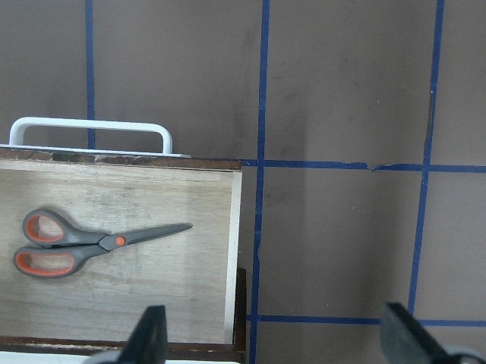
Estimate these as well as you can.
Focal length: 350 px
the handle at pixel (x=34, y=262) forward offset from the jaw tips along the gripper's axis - 23.0 centimetres
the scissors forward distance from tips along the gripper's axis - 22.8 centimetres
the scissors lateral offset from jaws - Left by 21.1 centimetres
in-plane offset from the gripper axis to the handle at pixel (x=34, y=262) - Left by 24.9 centimetres, then down by 5.3 centimetres
